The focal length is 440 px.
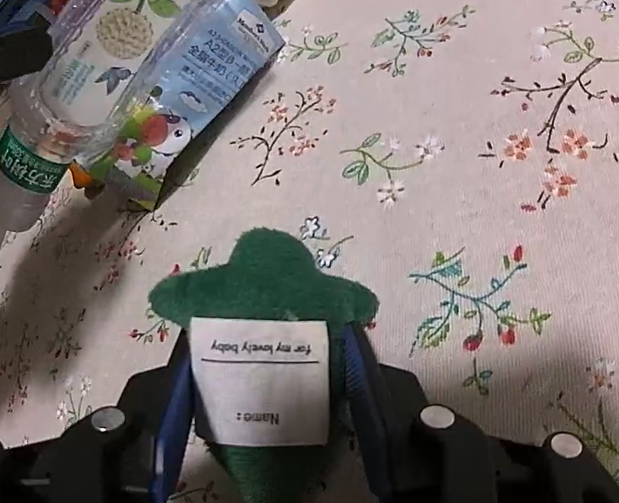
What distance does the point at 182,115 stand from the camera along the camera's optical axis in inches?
7.51

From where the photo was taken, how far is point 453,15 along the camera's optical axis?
16.7 cm

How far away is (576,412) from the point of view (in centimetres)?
8.7

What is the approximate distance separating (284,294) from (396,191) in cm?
6.0

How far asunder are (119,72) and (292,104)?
0.08 m

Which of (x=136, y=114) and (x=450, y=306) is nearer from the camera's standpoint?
(x=450, y=306)

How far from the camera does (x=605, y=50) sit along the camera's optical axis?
0.393 ft

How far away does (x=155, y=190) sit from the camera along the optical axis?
0.653 feet

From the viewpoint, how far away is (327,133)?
0.17 m

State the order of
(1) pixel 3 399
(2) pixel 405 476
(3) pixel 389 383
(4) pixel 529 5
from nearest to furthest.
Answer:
(2) pixel 405 476 → (3) pixel 389 383 → (4) pixel 529 5 → (1) pixel 3 399

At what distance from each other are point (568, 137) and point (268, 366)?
0.11 m

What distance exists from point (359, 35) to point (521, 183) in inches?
4.63

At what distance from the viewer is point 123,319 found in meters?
0.19

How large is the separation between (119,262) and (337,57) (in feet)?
0.49

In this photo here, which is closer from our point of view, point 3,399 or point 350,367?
point 350,367

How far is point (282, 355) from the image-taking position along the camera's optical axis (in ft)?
0.33

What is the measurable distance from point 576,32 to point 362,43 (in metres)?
0.10

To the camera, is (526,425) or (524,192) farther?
(524,192)

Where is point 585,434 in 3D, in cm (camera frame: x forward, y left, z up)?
(8.3, -6.7, -4.4)

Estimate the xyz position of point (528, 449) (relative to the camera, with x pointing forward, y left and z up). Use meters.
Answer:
(0.074, -0.045, -0.040)

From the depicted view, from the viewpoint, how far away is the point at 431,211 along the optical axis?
13.4 cm

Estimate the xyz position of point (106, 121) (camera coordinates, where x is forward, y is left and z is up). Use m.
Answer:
(0.175, 0.091, 0.058)

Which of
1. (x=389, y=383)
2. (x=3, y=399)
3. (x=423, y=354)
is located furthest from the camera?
(x=3, y=399)
